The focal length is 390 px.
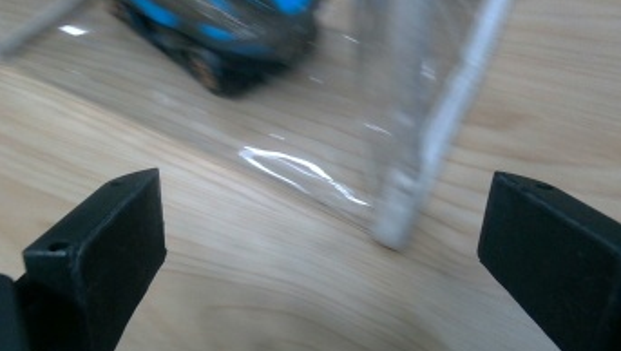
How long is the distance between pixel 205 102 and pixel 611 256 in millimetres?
161

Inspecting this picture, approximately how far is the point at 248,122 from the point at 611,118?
0.492ft

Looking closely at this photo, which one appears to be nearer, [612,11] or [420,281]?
[420,281]

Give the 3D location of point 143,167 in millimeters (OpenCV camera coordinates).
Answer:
(-71, -3, 162)

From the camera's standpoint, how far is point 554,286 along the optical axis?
7.9 cm

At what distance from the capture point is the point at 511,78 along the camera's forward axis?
18.6cm

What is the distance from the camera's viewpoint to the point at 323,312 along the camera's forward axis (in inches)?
4.84

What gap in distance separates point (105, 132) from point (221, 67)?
0.062 metres

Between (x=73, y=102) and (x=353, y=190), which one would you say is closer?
(x=353, y=190)

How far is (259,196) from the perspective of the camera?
0.494 ft

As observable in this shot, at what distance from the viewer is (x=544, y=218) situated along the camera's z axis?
81mm

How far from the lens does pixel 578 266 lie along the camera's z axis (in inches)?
2.87

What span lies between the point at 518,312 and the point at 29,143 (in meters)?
0.207

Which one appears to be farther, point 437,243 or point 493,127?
point 493,127

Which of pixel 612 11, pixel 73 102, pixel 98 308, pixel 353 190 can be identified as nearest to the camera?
pixel 98 308

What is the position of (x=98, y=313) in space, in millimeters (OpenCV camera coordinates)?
(-36, 24, 65)

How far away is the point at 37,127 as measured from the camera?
0.179 meters

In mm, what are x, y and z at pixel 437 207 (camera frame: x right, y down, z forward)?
(45, 11, 145)

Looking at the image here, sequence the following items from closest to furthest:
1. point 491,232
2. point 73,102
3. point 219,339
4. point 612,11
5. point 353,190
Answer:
point 491,232 < point 219,339 < point 353,190 < point 73,102 < point 612,11

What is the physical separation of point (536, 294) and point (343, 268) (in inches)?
2.37

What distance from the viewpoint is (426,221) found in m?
0.141

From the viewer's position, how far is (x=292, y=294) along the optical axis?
0.127 metres

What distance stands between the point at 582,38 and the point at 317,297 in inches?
7.27
